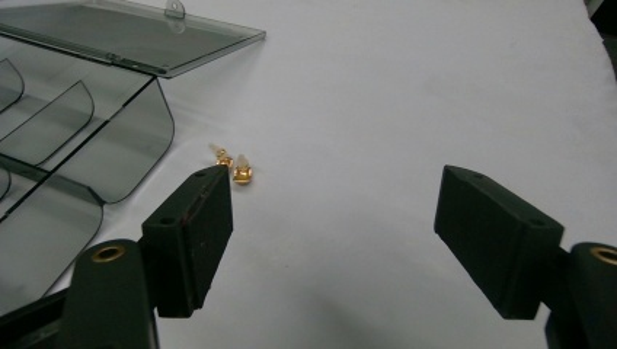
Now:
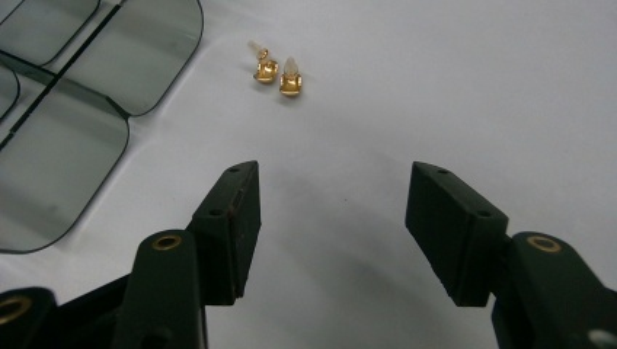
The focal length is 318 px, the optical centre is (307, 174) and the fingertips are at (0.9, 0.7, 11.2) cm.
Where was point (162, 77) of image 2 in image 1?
[136, 172]
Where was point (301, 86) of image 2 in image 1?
[252, 176]
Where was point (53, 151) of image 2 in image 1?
[31, 237]
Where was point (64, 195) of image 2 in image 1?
[33, 275]
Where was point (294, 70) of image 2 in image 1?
[245, 163]
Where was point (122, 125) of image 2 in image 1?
[97, 211]
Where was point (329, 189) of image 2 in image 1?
[273, 258]
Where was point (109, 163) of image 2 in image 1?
[81, 245]
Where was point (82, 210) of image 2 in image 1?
[48, 288]
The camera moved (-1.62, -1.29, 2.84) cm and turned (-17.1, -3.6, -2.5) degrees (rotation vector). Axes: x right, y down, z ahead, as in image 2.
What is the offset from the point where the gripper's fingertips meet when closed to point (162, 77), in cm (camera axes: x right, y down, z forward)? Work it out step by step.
Same point in image 1: (136, 172)
Lens distortion: small
With the camera's turn undone = (136, 172) rotated by (17.1, 3.6, 2.5) degrees = (156, 68)
Shift in y = 68 - 77 = -9 px, too small to triangulate
Depth ≈ 14.5 cm
Right of the camera = (x - centre x) × depth / focal length = (162 - 307) × 14.5 / 318 = -6.6 cm
Down from the camera = (y - centre y) × depth / focal length = (77 - 174) × 14.5 / 318 = -4.4 cm
From the fingertips = (right, down, depth) - fingertips = (-6.6, -4.4, 14.5) - (0.9, 0.7, 11.2) = (-7.5, -5.1, 3.3) cm
Between the fingers? no
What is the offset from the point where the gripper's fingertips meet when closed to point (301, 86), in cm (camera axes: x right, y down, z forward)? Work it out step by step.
Same point in image 1: (252, 176)
Lens distortion: small
With the camera's turn undone = (252, 176) rotated by (17.1, 3.6, 2.5) degrees = (273, 77)
Shift in x = 273 - 301 = -28 px
Pixels from centre = 273 - 307 = -34 px
Depth = (focal length × move right - pixels from centre × move ahead) / shift = (318 × (-1.62) - (-34) × 2.84) / (-28) = (-515.16 - (-96.56)) / (-28) = -418.6 / (-28) = 15.0 cm
Right of the camera = (x - centre x) × depth / focal length = (301 - 307) × 15.0 / 318 = -0.3 cm
Down from the camera = (y - centre y) × depth / focal length = (86 - 174) × 15.0 / 318 = -4.2 cm
From the fingertips = (right, down, depth) - fingertips = (-0.3, -4.2, 15.0) - (0.9, 0.7, 11.2) = (-1.2, -4.9, 3.8) cm
Between the fingers? no
